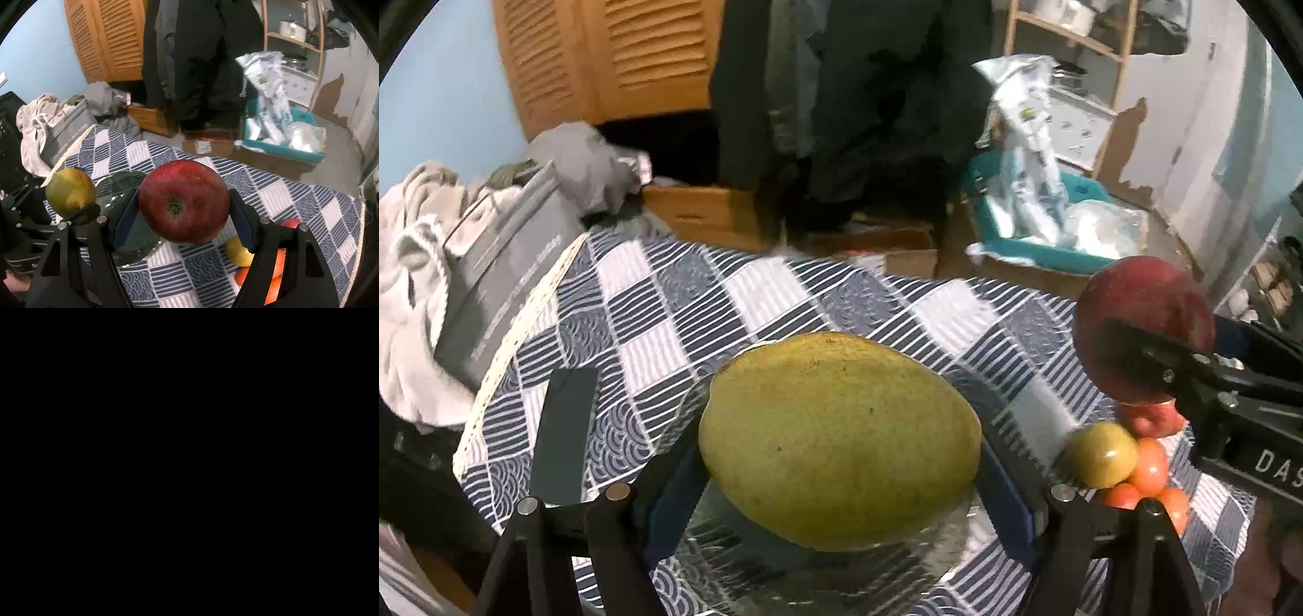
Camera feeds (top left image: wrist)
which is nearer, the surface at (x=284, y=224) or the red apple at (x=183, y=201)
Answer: the red apple at (x=183, y=201)
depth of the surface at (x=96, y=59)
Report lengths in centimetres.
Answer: 72.1 cm
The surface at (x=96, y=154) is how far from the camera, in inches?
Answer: 19.0 in
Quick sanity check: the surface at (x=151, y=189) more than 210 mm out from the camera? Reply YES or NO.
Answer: NO
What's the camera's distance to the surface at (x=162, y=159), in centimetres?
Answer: 41.5 cm
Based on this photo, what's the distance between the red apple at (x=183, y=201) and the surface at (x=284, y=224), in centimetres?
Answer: 27.3 cm
